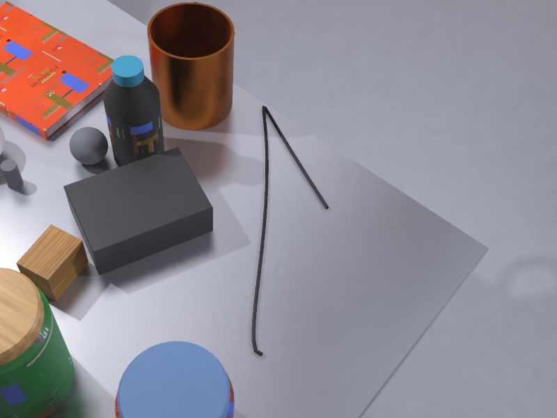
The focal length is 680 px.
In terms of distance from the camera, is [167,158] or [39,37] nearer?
[167,158]

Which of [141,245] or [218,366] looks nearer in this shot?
[218,366]

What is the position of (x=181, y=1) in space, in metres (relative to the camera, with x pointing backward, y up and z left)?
(-2.103, 0.639, 0.299)

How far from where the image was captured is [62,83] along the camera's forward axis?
78.6 cm

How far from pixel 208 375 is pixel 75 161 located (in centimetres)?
33.4

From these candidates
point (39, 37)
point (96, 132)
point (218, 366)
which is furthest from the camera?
point (39, 37)

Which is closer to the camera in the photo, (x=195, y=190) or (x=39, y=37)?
(x=195, y=190)

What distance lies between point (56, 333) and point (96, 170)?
249 millimetres

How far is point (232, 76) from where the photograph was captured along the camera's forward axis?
2.496 feet

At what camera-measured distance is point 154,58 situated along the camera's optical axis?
28.11 inches

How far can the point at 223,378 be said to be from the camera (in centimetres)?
51.1

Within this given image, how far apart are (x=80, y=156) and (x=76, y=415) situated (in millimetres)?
268

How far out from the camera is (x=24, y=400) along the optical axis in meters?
0.532

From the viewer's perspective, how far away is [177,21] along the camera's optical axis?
75.7 cm

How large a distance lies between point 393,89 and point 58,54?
1.288 m

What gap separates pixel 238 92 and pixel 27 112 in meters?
0.241

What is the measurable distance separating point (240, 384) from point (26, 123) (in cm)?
38.0

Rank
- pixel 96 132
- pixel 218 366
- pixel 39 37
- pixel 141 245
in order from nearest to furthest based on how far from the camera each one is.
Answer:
pixel 218 366, pixel 141 245, pixel 96 132, pixel 39 37

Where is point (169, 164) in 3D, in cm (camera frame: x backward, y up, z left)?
(-69.4, 4.6, 11.1)

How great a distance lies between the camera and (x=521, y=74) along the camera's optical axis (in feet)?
6.640

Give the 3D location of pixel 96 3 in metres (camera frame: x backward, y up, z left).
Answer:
(-0.894, 0.269, 0.238)

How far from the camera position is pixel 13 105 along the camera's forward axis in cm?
76.1

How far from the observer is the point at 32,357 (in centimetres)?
49.5
